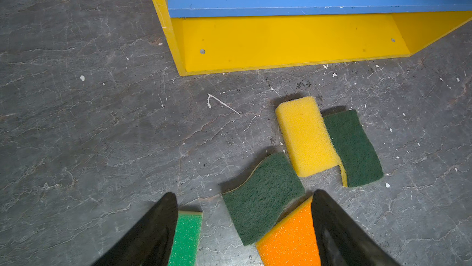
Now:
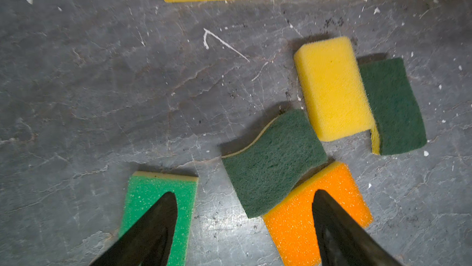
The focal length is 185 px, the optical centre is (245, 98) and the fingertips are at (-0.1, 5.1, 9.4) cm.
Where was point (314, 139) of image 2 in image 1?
[294, 175]
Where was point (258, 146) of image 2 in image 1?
[250, 183]
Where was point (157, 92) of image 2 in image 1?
[171, 143]
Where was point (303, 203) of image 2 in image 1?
[288, 230]
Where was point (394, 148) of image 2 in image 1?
[357, 180]
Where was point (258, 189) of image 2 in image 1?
[252, 220]
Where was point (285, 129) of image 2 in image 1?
[270, 168]
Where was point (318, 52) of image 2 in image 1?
[292, 108]
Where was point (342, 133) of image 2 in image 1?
[315, 169]
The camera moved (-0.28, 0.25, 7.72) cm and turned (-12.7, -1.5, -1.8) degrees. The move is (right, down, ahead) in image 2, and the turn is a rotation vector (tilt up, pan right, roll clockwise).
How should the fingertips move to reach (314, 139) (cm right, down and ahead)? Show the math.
In image 1: (294, 175)
Lens distortion: small
Corrected for the turn = (294, 175) rotated by (12.7, 1.5, 1.8) degrees = (294, 132)
Parallax in x = 294 - 314 = -20 px
Pixels from centre = 294 - 245 = 49 px
Depth = (focal length * move right - pixels from centre * move ahead) / parallax = (185 * (-0.28) - 49 * 7.72) / (-20) = (-51.8 - 378.28) / (-20) = -430.08 / (-20) = 21.5 cm
Right of the camera ~ 8.0 cm
Down from the camera ~ 4.4 cm
Offset = (right, down, depth) - fingertips = (8.0, 4.4, 21.5) - (-0.1, 5.1, 9.4) = (8.1, -0.7, 12.1) cm
Between the fingers? no
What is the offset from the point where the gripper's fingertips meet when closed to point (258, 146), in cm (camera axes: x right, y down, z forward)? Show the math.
In image 1: (250, 183)
Lens distortion: small
Corrected for the turn = (250, 183) rotated by (12.7, 1.5, 1.8) degrees = (252, 137)
Parallax in y = 137 - 146 = -9 px, too small to triangulate
Depth ~ 20.6 cm
Right of the camera ~ 1.4 cm
Down from the camera ~ 5.0 cm
Offset = (right, down, depth) - fingertips = (1.4, 5.0, 20.6) - (-0.1, 5.1, 9.4) = (1.5, -0.1, 11.2) cm
Between the fingers? no
